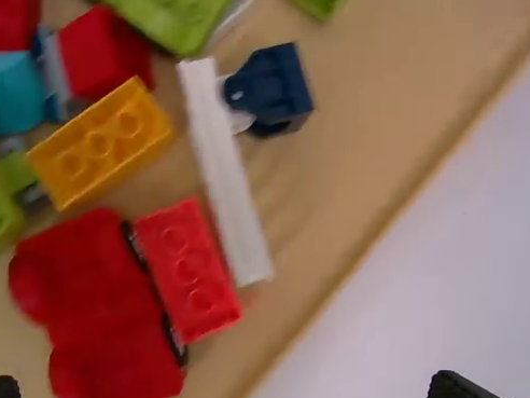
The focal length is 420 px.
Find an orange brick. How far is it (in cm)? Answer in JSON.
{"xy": [102, 143], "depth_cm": 19.4}
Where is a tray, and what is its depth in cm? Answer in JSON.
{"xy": [345, 188], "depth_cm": 21.1}
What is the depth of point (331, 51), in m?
0.21
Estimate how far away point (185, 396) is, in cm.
21.3
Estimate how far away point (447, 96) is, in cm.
21.1
